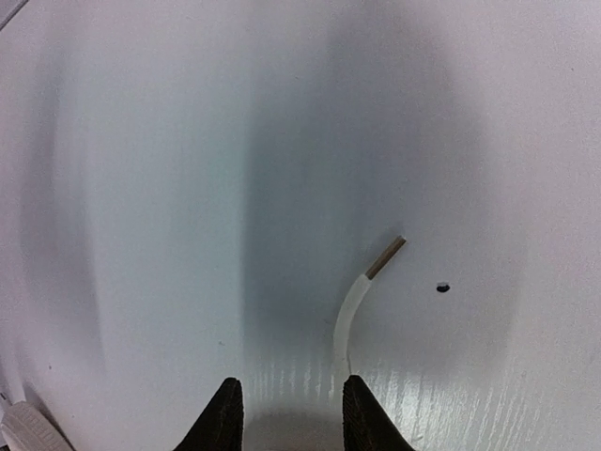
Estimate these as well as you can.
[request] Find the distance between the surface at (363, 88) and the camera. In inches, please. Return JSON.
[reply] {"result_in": 4.4}
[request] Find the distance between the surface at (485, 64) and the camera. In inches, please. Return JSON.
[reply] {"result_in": 3.7}
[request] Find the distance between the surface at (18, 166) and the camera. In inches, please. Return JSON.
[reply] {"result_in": 8.3}
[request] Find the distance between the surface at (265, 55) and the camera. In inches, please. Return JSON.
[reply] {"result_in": 4.9}
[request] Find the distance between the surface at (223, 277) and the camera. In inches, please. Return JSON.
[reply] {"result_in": 5.4}
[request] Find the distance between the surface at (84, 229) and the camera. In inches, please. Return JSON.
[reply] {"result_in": 6.8}
